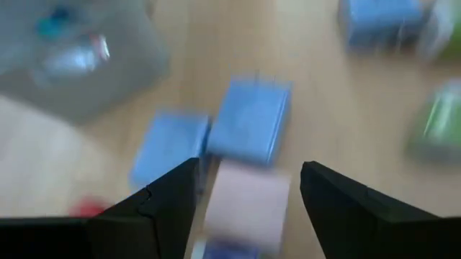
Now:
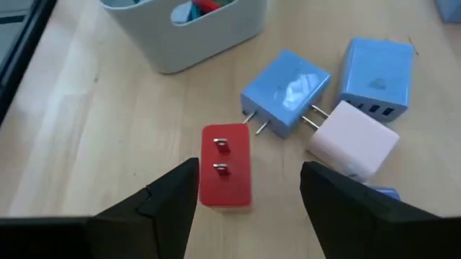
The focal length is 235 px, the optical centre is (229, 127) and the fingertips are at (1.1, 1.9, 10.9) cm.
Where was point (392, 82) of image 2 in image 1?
[257, 129]
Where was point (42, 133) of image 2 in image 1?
out of view
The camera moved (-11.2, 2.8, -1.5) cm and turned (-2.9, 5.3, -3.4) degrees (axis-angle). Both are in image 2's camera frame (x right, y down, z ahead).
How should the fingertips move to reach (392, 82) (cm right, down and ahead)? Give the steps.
In image 1: (257, 129)
Lens distortion: small
Without the rotation = (257, 129) rotated by (2.9, -5.3, 3.4) degrees = (235, 118)
Parallax in x = 235 - 392 = -157 px
Pixels from centre = 235 - 229 = 6 px
Depth = (focal length × move right - pixels from centre × move ahead) / parallax = (235 × (-11.2) - 6 × (-1.5)) / (-157) = (-2632 - (-9)) / (-157) = -2623 / (-157) = 16.7 cm
Right of the camera ≈ 11.8 cm
Down from the camera ≈ -3.3 cm
Offset = (right, down, depth) - fingertips = (11.8, -3.3, 16.7) - (1.1, 1.9, 10.9) = (10.7, -5.2, 5.8) cm
If I closed now, would that point be between the fingertips? no
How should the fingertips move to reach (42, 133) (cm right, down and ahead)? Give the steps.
In image 1: out of view, so can't triangulate
Estimated depth ≈ 21.8 cm
Right of the camera ≈ -17.6 cm
Down from the camera ≈ 0.5 cm
Offset = (right, down, depth) - fingertips = (-17.6, 0.5, 21.8) - (1.1, 1.9, 10.9) = (-18.7, -1.4, 10.9) cm
If I closed now, would that point be between the fingertips? no
